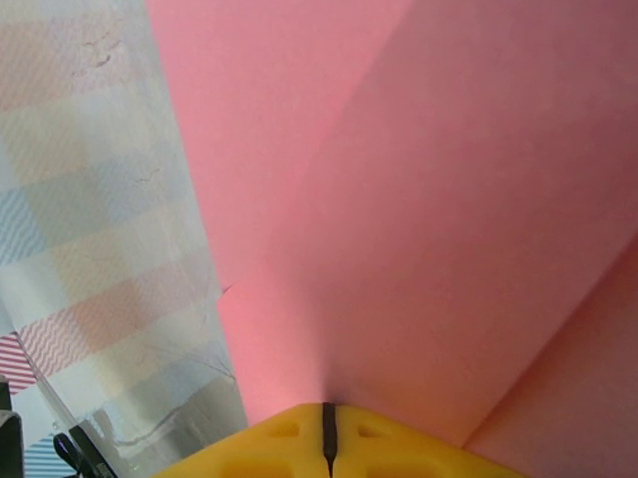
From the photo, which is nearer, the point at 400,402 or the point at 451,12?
the point at 451,12

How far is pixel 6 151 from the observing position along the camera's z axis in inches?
8.78

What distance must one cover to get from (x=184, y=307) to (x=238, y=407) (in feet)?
0.100

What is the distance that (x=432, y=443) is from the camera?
2.85 inches

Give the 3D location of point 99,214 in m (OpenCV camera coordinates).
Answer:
(-0.069, -0.008, 0.156)

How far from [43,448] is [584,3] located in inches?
31.35

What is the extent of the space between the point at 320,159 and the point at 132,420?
241mm

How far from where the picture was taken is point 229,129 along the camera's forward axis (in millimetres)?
81

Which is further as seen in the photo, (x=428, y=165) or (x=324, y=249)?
(x=324, y=249)

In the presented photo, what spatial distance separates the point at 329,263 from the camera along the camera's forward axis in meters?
0.076

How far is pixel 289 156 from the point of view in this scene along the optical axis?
7.3 centimetres

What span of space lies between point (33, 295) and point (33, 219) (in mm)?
137

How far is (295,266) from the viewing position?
0.083m

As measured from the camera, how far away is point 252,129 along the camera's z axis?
3.01 inches

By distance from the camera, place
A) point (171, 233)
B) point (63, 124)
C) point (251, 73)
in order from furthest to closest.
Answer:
point (63, 124) > point (171, 233) > point (251, 73)

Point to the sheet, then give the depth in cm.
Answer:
(458, 191), 5.4 cm

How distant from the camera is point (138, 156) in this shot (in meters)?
0.115

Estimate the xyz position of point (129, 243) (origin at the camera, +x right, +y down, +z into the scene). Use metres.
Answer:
(-0.055, 0.001, 0.146)
